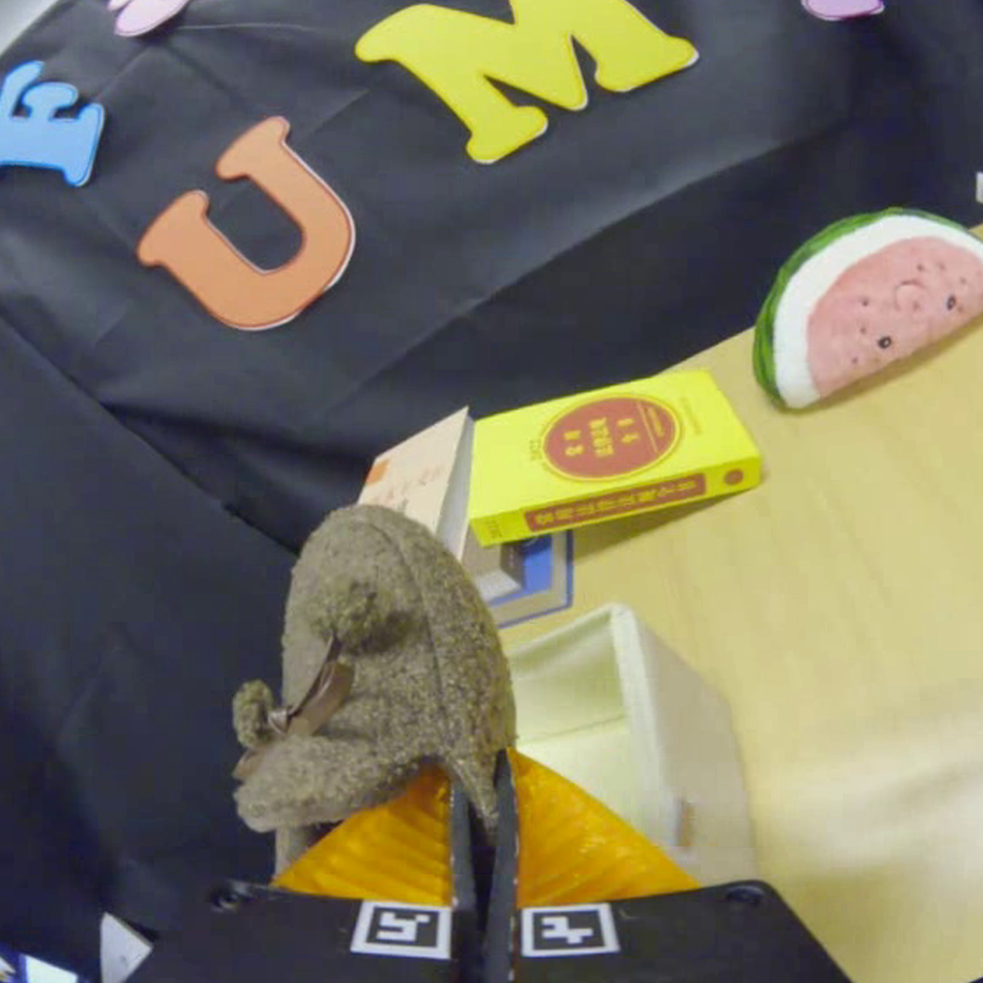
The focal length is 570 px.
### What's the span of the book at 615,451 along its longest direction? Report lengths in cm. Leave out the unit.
26.5

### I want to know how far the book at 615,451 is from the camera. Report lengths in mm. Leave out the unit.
512

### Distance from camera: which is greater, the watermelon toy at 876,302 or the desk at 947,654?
watermelon toy

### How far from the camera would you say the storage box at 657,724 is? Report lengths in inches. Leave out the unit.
8.7

